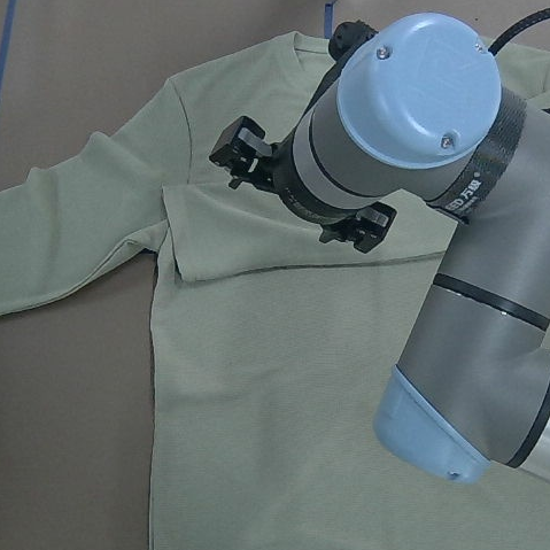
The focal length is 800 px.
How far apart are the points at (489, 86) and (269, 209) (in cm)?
52.6
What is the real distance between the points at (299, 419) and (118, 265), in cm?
26.6
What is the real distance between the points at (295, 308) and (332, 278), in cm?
5.3
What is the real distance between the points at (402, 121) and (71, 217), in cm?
61.7
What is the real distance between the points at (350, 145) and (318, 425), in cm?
42.5
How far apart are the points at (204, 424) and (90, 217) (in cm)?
27.9
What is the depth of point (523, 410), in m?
0.458
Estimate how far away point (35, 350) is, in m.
0.855
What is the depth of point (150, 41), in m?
0.996
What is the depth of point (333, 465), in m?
0.812
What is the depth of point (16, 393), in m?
0.835
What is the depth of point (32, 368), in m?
0.849
